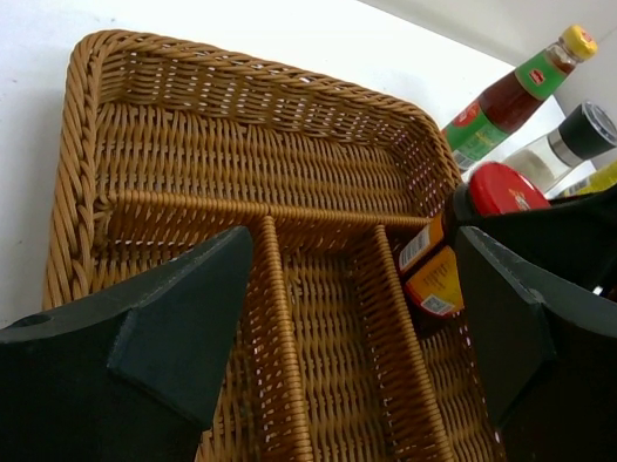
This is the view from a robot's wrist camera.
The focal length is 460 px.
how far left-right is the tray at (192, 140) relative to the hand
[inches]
4.8 in left
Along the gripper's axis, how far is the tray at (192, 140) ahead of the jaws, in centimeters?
15.5 cm
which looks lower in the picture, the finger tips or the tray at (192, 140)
the finger tips
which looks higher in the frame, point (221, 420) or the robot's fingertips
the robot's fingertips
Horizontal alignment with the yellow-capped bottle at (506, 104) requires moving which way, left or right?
right
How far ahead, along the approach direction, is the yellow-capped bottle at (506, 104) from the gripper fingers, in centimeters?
25.7 cm
